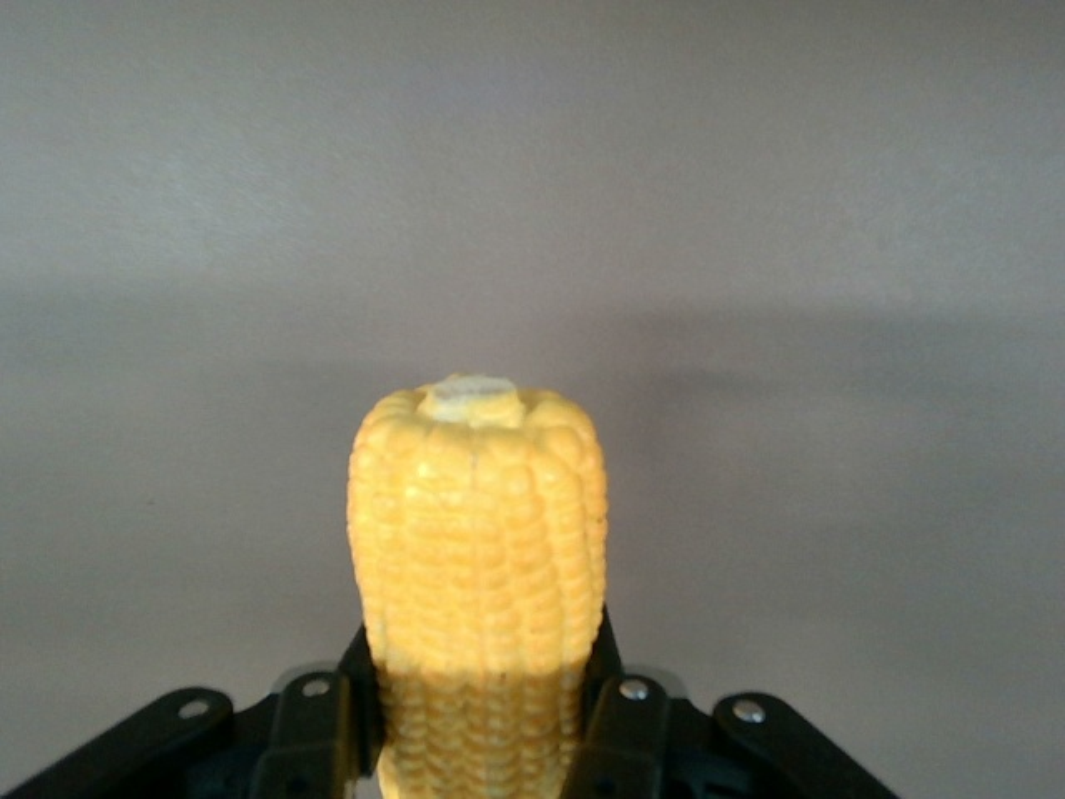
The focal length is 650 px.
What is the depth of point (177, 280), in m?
0.225
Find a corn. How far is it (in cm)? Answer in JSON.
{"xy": [478, 481], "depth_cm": 10.7}
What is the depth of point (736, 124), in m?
0.209
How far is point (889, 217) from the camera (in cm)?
21.4
